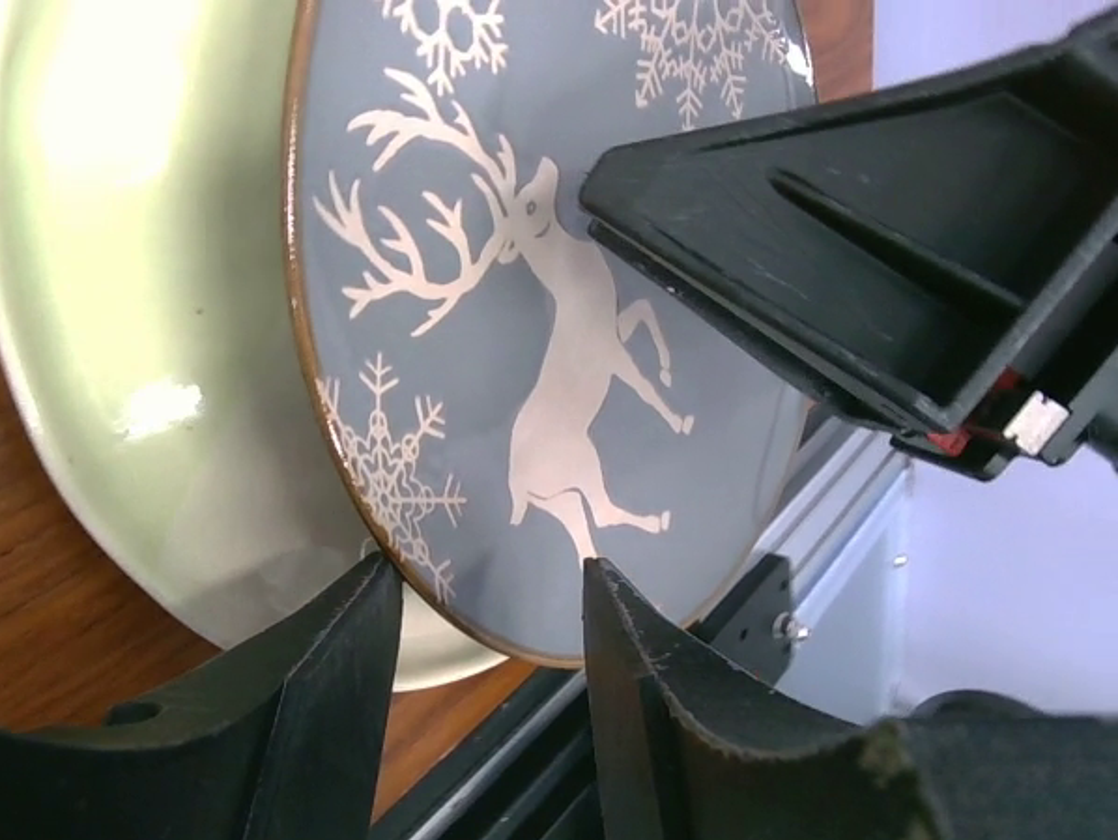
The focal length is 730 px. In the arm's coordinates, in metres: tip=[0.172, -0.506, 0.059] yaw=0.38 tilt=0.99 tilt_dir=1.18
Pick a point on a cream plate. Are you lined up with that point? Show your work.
Cream plate: pixel (128, 279)
Where the gripper would land if lowered straight down: (457, 563)
Gap right in the picture ≈ -0.052 m
Gap up in the picture ≈ 0.058 m
Picture right, in the arm's axes = (cos(yaw), sin(yaw)) = (cos(0.38), sin(0.38)) = (0.929, 0.371)
Picture up, in the arm's axes = (-sin(yaw), cos(yaw)) = (-0.371, 0.929)
Move = gap right × picture right + gap up × picture up = -0.052 × (0.929, 0.371) + 0.058 × (-0.371, 0.929) = (-0.070, 0.035) m
Target = tip + move = (0.172, -0.506) + (-0.070, 0.035) = (0.102, -0.471) m
Length of the move = √((-0.070)² + 0.035²) = 0.078 m
Lined up (within 0.02 m)? 0.078 ≥ 0.02, so no
